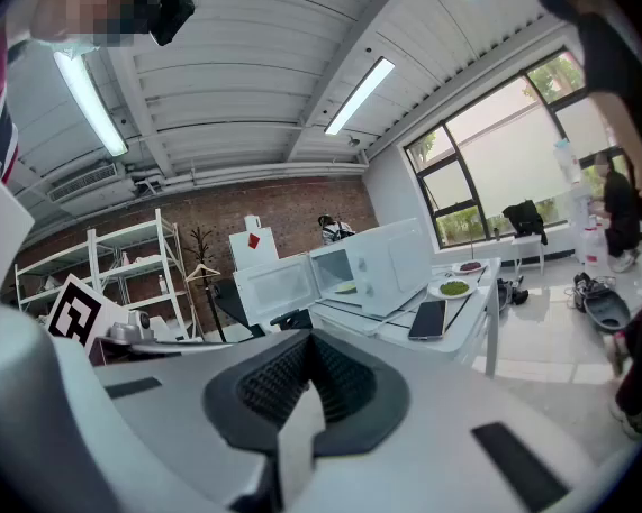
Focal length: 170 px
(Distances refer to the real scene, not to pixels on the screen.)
### how far between the point at (270, 282) and the point at (231, 144)
Straight line: 2.33 meters.

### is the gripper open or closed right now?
can't tell for sure from this view

### The point at (231, 144) is how far from the camera?
1.92 meters or so.

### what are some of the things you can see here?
microwave, phone, plates of food, shelves, windows, people

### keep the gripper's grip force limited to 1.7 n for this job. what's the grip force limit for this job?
the grip force limit is 1.7 n.

### what's the real distance the point at (258, 149) to the microwave at (373, 263)
Around 2.71 meters.

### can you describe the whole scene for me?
it's a bright room with a brick wall, a white beamed ceiling and big windows on the right. a white table holds an open white microwave, a dark phone and a couple of dishes of food, with white shelving off to the left. there are people around the edges of the view, and the gripper fills the bottom.

